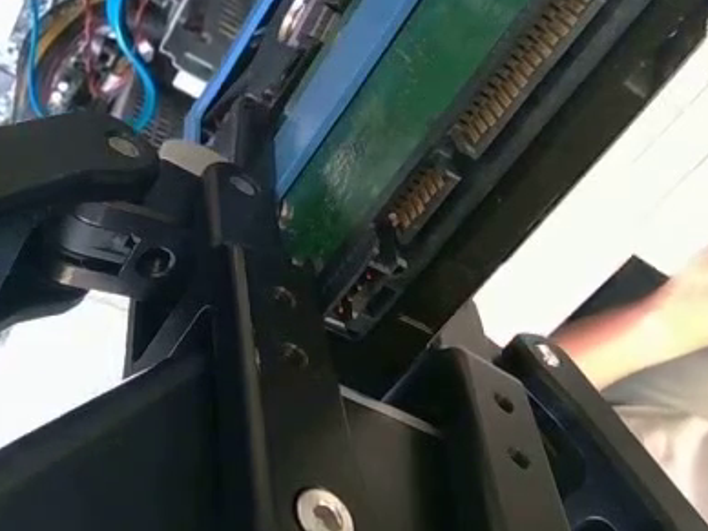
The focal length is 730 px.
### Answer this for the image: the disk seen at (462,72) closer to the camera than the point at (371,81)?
yes

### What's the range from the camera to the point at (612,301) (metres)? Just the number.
0.695

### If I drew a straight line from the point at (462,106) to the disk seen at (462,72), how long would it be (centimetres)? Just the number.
0.6

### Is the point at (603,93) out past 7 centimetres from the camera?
yes

